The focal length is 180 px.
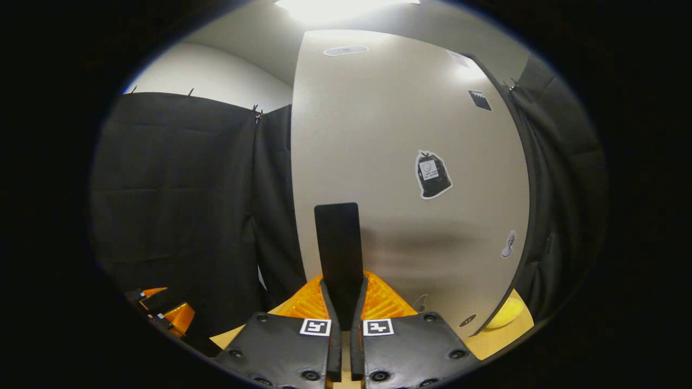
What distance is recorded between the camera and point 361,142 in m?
0.158

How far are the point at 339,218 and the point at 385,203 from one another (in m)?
0.052

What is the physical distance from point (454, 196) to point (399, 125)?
93 mm

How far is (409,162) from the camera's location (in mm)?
147

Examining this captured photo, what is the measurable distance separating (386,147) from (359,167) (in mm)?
33

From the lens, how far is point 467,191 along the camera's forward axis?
0.134 m

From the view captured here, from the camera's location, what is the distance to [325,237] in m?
0.121

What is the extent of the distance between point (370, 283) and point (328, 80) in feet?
0.821

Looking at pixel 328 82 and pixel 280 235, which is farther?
pixel 280 235

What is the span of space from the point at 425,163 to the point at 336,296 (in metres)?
0.150

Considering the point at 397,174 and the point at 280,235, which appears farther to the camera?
the point at 280,235

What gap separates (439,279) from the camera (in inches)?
5.37

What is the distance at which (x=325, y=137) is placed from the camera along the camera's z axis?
0.167 metres

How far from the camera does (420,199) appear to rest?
0.143m

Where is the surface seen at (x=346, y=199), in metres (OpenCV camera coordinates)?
(-0.001, 0.001, 0.163)

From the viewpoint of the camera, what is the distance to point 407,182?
14.7 centimetres

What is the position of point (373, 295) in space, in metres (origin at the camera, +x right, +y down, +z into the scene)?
(0.018, 0.075, 0.100)

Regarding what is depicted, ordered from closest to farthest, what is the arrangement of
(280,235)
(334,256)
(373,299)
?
(373,299), (334,256), (280,235)

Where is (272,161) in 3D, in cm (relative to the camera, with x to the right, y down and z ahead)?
(-25.8, -14.2, 54.5)

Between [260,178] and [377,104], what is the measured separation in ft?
1.585

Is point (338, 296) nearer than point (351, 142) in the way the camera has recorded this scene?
Yes

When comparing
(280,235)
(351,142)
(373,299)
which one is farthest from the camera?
(280,235)

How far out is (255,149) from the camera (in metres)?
0.511
